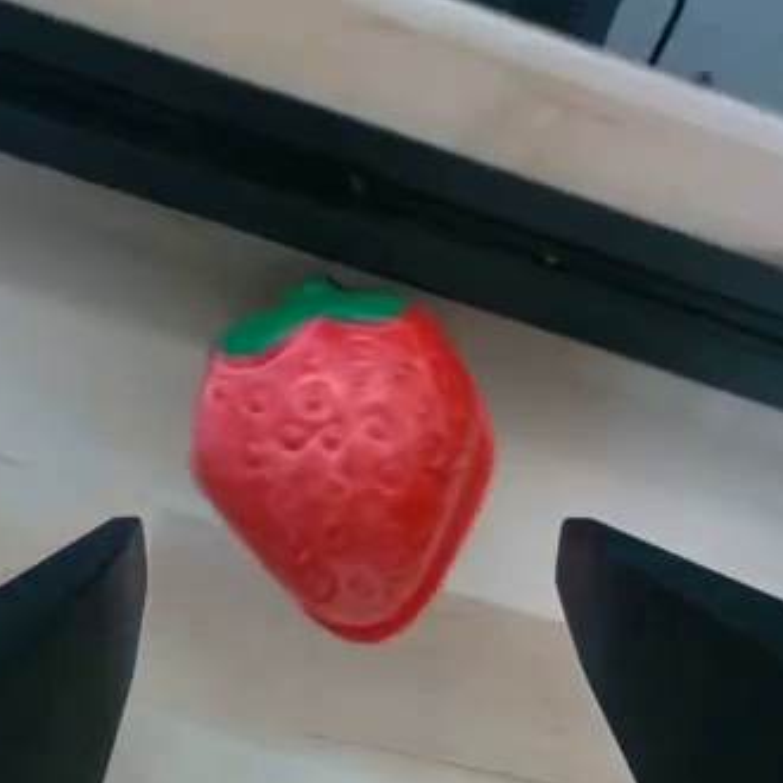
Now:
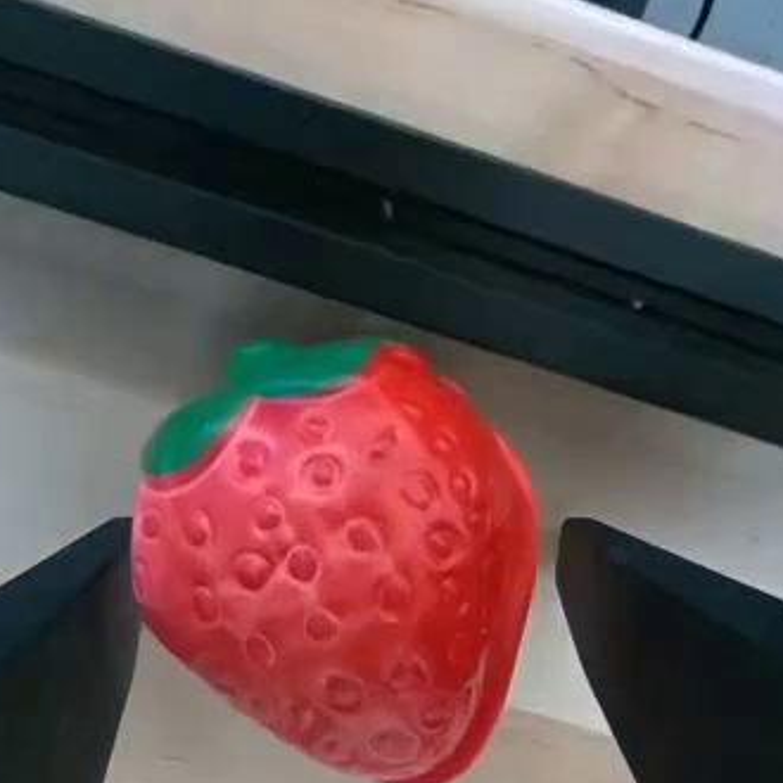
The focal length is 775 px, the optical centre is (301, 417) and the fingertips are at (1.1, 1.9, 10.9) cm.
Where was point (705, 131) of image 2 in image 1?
[613, 124]
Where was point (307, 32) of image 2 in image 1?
[295, 47]
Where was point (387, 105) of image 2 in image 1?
[361, 106]
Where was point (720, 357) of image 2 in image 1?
[620, 300]
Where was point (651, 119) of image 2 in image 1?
[570, 116]
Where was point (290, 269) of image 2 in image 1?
[285, 231]
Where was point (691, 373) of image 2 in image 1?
[601, 315]
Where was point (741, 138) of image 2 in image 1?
[643, 130]
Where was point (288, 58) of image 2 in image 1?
[281, 68]
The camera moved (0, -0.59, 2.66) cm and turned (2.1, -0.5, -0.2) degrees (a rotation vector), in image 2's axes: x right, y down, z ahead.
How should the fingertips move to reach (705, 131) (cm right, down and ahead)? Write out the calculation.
Same point in image 1: (613, 124)
Lens distortion: small
Without the rotation = (613, 124) rotated by (-2.1, 0.5, 0.2) degrees = (618, 156)
Disparity in x = 618 - 705 = -87 px
Pixels from centre = 618 - 301 = 317 px
Depth = (focal length * move right - pixels from centre * move ahead) / disparity = (775 * 0 - 317 * 2.66) / (-87) = (0 - 843.22) / (-87) = -843.22 / (-87) = 9.7 cm
Right of the camera = (x - centre x) * depth / focal length = (705 - 301) * 9.7 / 775 = 5.1 cm
Down from the camera = (y - centre y) * depth / focal length = (131 - 417) * 9.7 / 775 = -3.6 cm
From the fingertips = (right, down, depth) - fingertips = (5.1, -3.6, 9.7) - (1.1, 1.9, 10.9) = (4.0, -5.5, -1.2) cm
Would the fingertips close on that exact spot? no
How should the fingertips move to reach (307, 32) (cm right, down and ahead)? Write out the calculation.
Same point in image 1: (295, 47)
Lens distortion: small
Without the rotation = (295, 47) rotated by (-2.1, 0.5, 0.2) degrees = (303, 81)
Disparity in y = 81 - 32 = 49 px
Pixels from centre = 81 - 417 = -336 px
Depth = (focal length * move down - pixels from centre * move ahead) / disparity = (775 * (-0.59) - (-336) * 2.66) / 49 = (-457.25 - (-893.76)) / 49 = 436.51 / 49 = 8.9 cm
Right of the camera = (x - centre x) * depth / focal length = (307 - 301) * 8.9 / 775 = 0.1 cm
Down from the camera = (y - centre y) * depth / focal length = (32 - 417) * 8.9 / 775 = -4.4 cm
From the fingertips = (right, down, depth) - fingertips = (0.1, -4.4, 8.9) - (1.1, 1.9, 10.9) = (-1.0, -6.3, -2.0) cm
Would the fingertips close on that exact spot? no
